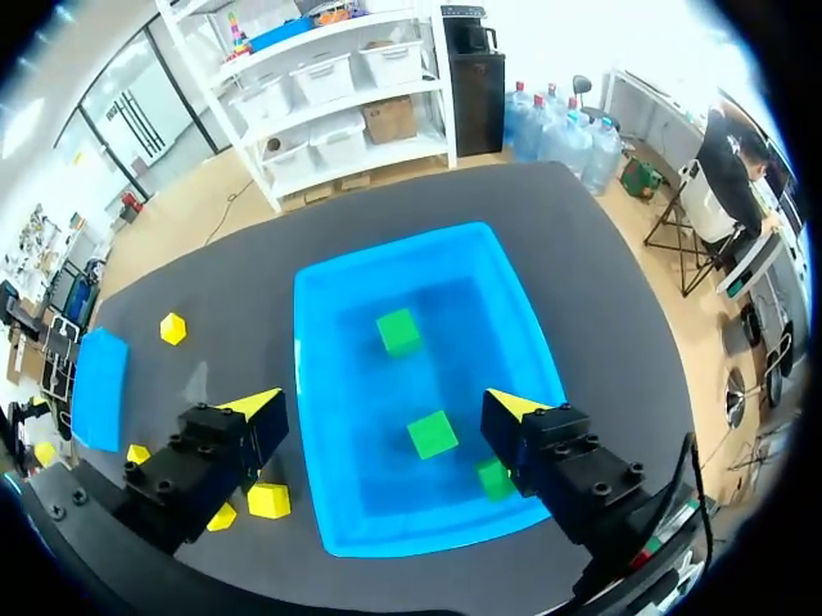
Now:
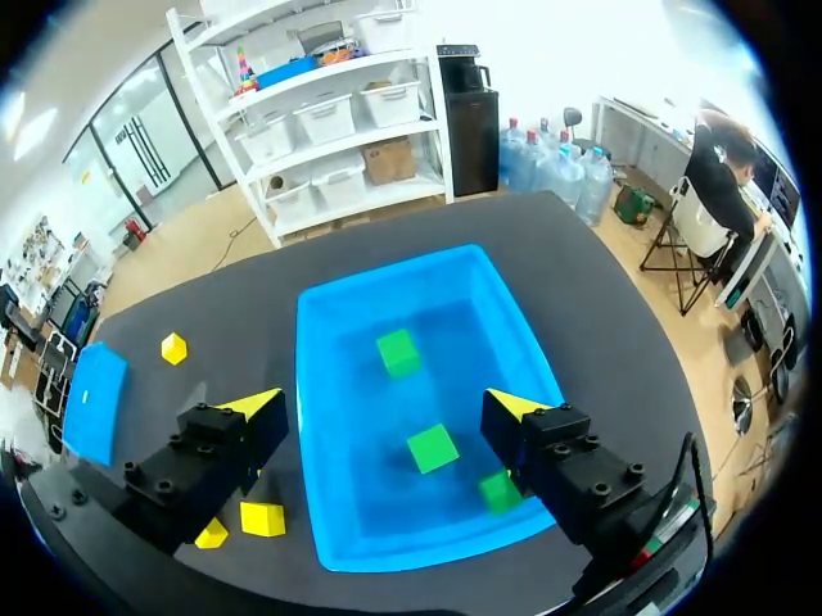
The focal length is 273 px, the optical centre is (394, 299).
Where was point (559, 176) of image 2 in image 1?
[566, 143]
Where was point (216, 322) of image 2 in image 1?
[213, 299]
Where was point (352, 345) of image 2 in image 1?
[352, 324]
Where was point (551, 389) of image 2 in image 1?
[552, 381]
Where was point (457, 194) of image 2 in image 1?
[460, 155]
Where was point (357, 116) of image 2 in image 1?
[357, 75]
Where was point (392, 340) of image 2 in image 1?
[393, 320]
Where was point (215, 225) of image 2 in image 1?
[212, 189]
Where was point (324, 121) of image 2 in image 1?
[322, 81]
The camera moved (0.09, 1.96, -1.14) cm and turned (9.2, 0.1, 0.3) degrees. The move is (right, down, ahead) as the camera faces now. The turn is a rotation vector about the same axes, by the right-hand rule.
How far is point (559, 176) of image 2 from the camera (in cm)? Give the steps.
Match in image 1: (566, 143)
Lens distortion: too large to triangulate
Estimated depth: about 105.4 cm
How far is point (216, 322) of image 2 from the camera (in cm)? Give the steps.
Match in image 1: (213, 299)
Lens distortion: too large to triangulate
Estimated depth: about 33.9 cm
